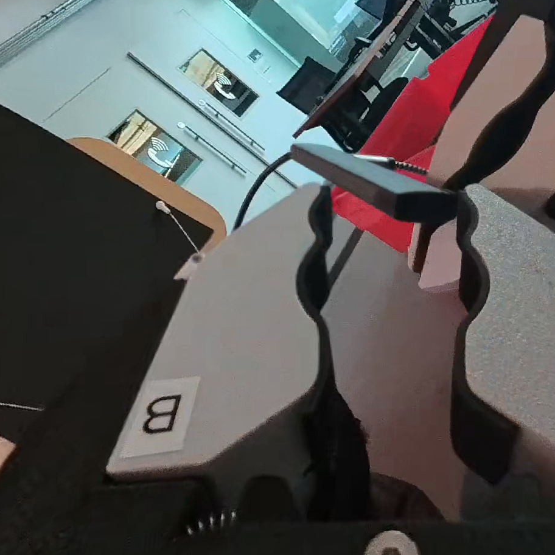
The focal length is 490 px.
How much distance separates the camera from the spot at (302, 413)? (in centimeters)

7.8 cm

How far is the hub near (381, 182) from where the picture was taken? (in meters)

0.141 m

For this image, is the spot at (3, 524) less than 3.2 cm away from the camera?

Nope

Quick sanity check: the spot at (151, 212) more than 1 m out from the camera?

Nope

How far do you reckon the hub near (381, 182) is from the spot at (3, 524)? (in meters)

0.110 m

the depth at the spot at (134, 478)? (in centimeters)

7.2 cm

